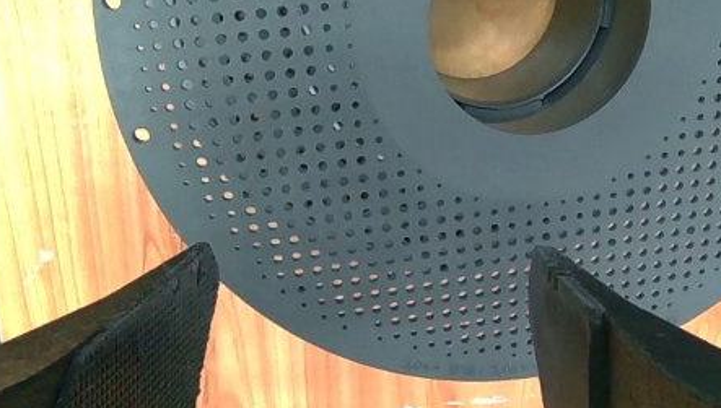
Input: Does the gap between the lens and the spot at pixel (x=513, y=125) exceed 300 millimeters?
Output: no
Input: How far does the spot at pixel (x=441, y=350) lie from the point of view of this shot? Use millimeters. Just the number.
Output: 197
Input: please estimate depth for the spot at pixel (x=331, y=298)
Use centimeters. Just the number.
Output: 18.5
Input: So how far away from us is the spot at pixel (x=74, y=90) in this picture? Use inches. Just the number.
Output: 8.7
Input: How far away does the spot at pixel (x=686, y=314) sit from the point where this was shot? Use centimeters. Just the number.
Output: 19.3
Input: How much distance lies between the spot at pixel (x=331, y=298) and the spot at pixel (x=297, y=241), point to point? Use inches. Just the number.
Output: 0.7
